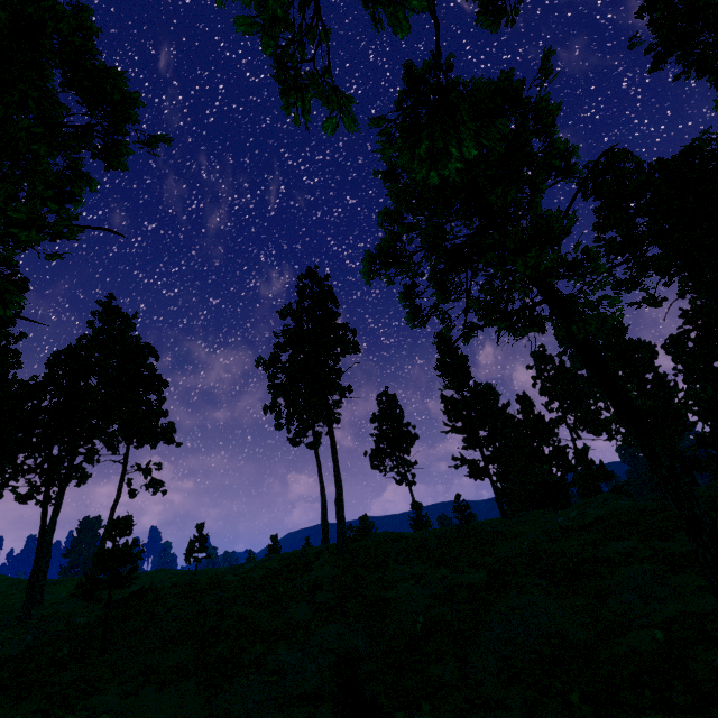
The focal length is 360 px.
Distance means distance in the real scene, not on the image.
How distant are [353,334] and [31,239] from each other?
35972mm

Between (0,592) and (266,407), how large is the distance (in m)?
36.3

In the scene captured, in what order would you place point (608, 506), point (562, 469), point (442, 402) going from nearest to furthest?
point (608, 506), point (442, 402), point (562, 469)

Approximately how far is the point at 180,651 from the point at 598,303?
23.7m

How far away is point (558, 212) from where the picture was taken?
7.29 metres

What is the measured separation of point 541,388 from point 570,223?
193ft

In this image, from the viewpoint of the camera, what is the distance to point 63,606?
30750mm

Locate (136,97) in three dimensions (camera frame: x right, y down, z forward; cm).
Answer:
(-544, -640, 877)

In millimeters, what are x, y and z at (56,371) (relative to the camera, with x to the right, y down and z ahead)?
(-30661, 1308, 36406)

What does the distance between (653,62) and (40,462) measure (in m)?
58.1

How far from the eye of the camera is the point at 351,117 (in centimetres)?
356

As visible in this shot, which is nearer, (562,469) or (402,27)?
(402,27)

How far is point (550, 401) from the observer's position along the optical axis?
56.3m

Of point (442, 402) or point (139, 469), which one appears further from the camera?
point (442, 402)

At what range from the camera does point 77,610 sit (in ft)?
86.3

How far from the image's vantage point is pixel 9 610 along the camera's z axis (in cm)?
3641

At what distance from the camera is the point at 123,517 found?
20328 mm

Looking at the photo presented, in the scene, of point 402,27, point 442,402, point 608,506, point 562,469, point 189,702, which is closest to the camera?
point 402,27

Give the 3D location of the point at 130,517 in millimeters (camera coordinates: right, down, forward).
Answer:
(-13226, 9196, 20797)

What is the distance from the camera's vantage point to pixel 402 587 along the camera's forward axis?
770 inches

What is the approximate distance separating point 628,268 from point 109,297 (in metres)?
66.2

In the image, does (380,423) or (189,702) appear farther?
(380,423)

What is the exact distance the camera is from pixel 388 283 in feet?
45.7
